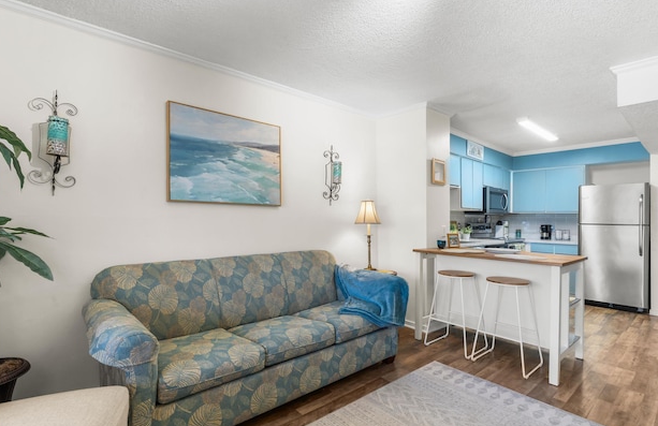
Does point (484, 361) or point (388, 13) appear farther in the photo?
point (484, 361)

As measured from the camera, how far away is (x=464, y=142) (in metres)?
5.37

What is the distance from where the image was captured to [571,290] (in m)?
5.44

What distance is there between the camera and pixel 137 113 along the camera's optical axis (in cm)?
275

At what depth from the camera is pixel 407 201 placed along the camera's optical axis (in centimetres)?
418

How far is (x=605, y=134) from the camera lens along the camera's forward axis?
5.37 meters

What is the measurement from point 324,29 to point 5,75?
199 cm

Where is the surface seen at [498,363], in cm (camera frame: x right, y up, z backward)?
(146, -129, -320)

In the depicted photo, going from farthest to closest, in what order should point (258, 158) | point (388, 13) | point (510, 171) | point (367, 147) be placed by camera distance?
1. point (510, 171)
2. point (367, 147)
3. point (258, 158)
4. point (388, 13)

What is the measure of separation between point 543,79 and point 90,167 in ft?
12.3

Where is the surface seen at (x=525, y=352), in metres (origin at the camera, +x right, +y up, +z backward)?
(1.81, -1.28, -3.43)

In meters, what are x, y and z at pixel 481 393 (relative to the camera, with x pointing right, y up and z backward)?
(1.09, -1.29, -2.67)

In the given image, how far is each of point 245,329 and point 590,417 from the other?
7.64 feet

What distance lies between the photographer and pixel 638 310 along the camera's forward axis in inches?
188

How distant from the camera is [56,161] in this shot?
2.40 metres

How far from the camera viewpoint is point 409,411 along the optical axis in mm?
2450

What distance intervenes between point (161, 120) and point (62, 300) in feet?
4.63

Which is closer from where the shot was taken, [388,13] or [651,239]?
[388,13]

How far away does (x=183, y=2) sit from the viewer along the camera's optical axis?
7.54ft

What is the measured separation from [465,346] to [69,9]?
3.92m

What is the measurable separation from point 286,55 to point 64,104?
1561 millimetres

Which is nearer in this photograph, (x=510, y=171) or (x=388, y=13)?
(x=388, y=13)

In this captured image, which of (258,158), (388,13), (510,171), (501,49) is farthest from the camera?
(510,171)
